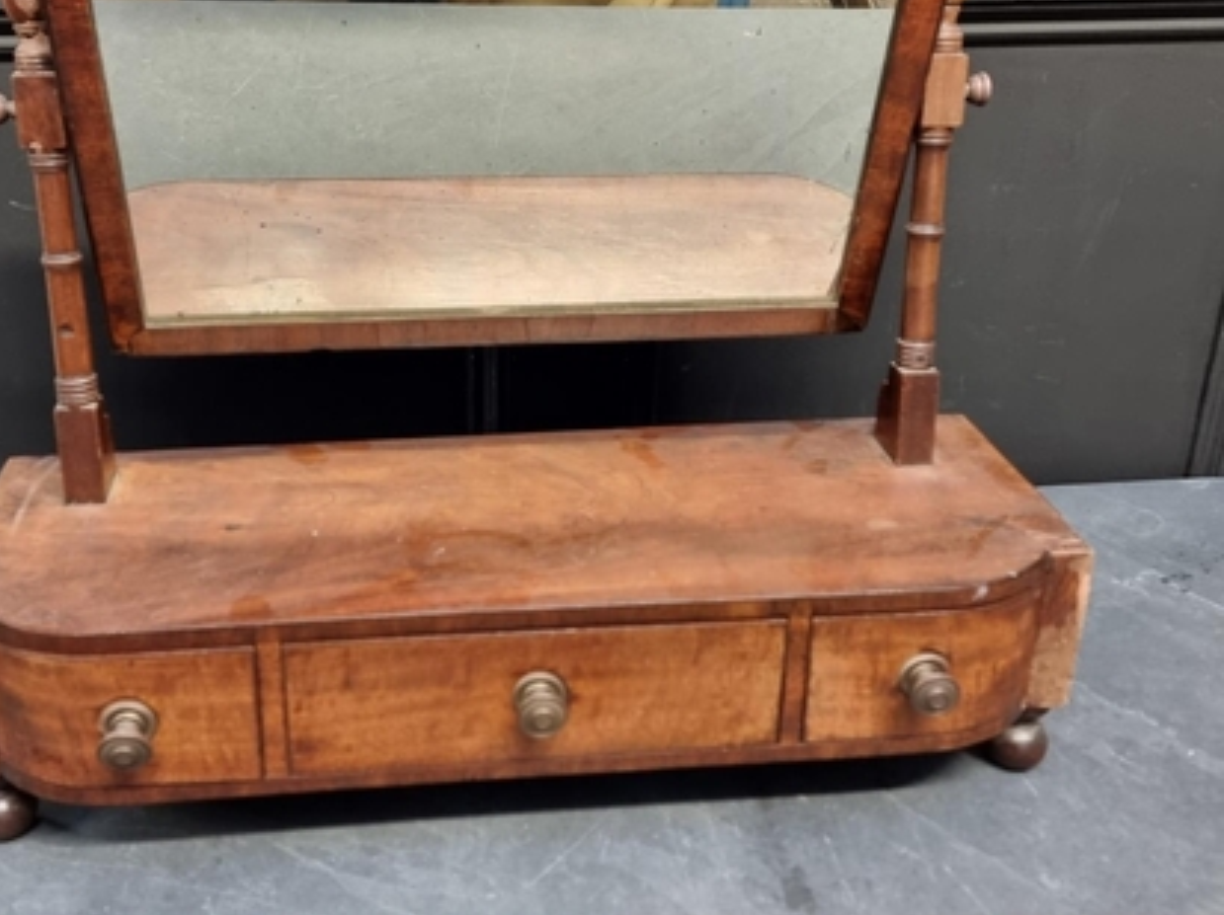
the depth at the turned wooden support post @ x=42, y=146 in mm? It's 903 mm away.
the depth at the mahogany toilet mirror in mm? It's 968 mm away.
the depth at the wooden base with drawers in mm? It's 891 mm away.
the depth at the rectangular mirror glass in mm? It's 937 mm away.
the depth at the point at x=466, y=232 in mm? It's 973 mm away.
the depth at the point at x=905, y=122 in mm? It's 941 mm away.
